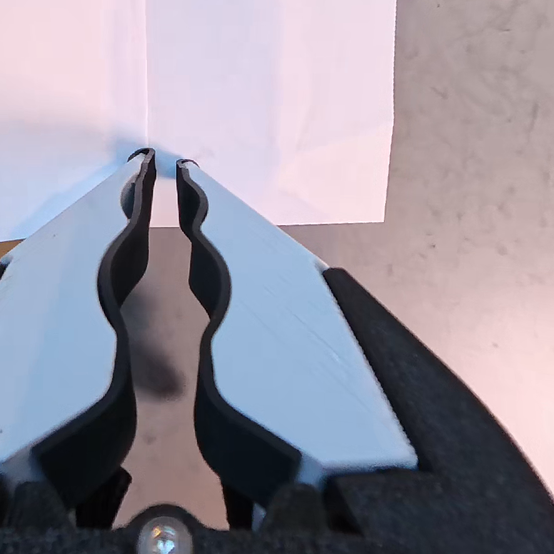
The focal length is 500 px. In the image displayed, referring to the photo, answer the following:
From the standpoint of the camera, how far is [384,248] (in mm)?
172

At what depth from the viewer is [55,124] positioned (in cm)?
13.4

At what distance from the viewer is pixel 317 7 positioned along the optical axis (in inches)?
5.98

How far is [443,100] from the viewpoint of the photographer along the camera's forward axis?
0.557ft

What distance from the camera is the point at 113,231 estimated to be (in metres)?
0.100

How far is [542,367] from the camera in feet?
0.638

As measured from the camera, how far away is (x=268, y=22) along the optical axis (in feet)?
0.486

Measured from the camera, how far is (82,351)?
2.97 inches

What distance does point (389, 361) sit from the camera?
8.5 cm
